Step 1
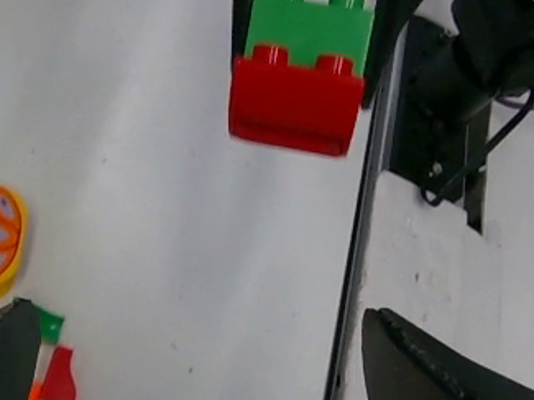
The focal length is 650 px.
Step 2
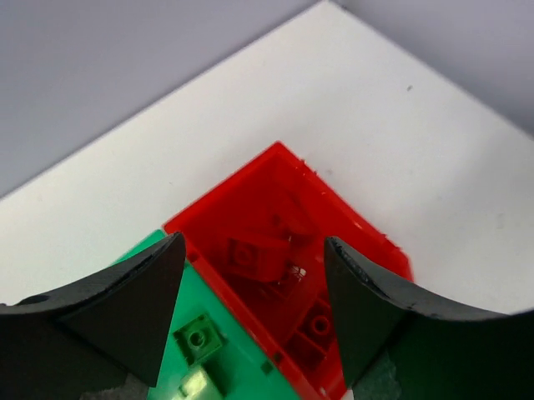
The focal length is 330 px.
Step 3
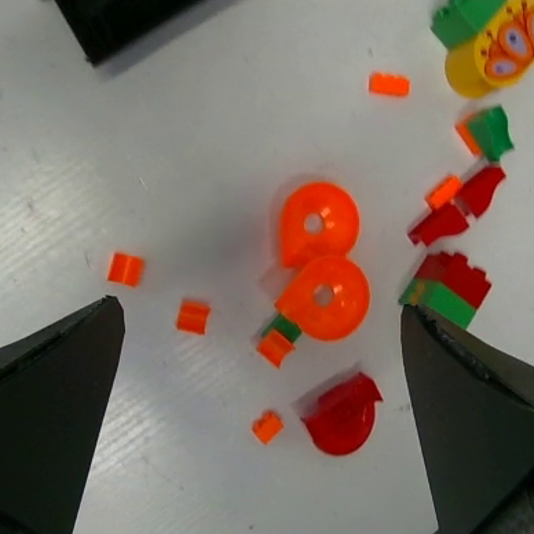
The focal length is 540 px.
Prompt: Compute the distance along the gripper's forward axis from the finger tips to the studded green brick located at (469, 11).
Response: 22.7 cm

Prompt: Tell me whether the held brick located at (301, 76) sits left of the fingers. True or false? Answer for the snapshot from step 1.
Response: false

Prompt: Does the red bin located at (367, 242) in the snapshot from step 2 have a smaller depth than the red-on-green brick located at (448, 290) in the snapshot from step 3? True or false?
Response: true

